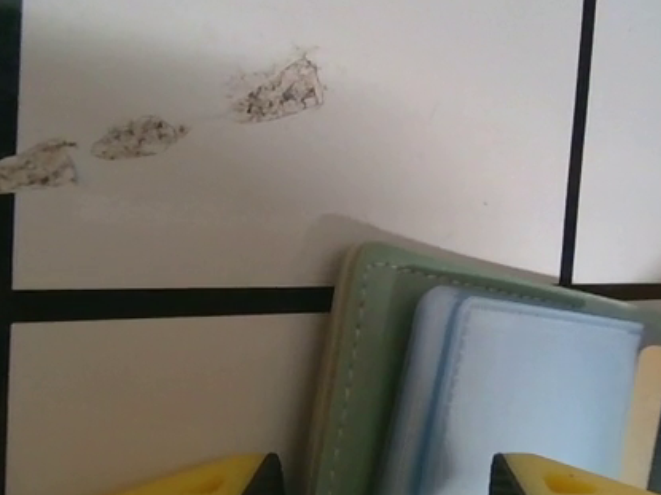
<question>Which is nearest the camera out of the point at [469, 209] and the point at [53, 271]?</question>
<answer>Should be the point at [53, 271].</answer>
<question>Ranking the point at [502, 75] and the point at [126, 228] by distance from the camera, which comes out farther?</question>
<answer>The point at [502, 75] is further away.</answer>
<question>Compare the point at [484, 64] with the point at [56, 371]: which one is closer to the camera?</question>
<answer>The point at [56, 371], I think.</answer>
